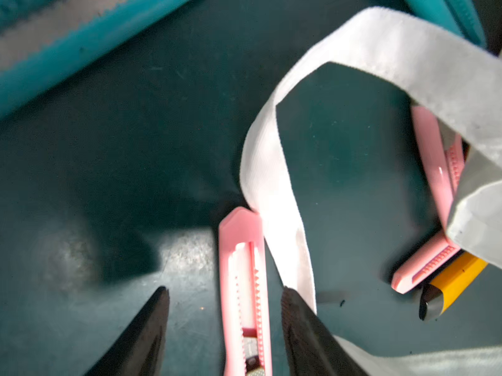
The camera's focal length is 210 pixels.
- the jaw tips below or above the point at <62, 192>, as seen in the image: below
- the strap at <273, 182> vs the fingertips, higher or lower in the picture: higher
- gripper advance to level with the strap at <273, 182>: 3.9cm
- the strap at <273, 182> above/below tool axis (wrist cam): 3.7cm up
